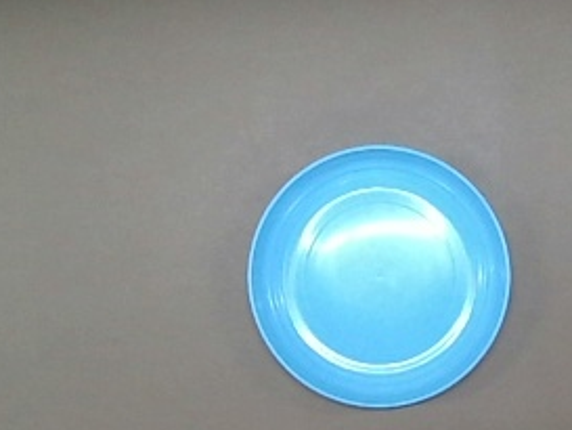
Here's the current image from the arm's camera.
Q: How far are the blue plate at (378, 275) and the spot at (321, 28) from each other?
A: Best guess: 200 mm.
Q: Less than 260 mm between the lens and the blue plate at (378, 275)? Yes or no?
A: no
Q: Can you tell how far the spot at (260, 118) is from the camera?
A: Approximately 650 mm.
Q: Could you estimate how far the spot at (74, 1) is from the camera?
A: Its depth is about 677 mm.
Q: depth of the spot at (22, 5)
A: The spot at (22, 5) sits about 682 mm away.
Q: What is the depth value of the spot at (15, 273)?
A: It's about 664 mm away.
